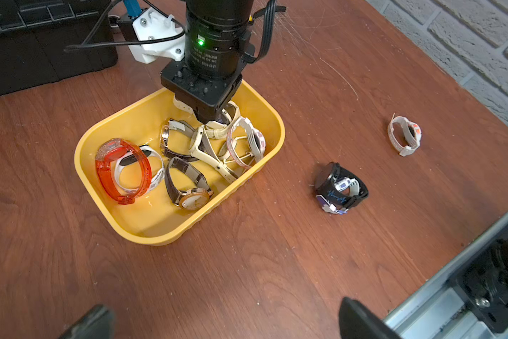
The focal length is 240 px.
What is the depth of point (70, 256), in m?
0.282
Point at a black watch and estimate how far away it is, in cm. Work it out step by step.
Position in the image: (342, 192)
Opposite edges: (321, 206), (353, 174)
Apparent span = √((353 − 321)² + (206 − 174)²) = 45 px
True span ≈ 6.5 cm
Depth = focal length × true span ÷ apparent span = 240 × 6.5 ÷ 45 = 34.7 cm
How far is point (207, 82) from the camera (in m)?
0.258
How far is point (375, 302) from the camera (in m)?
0.299
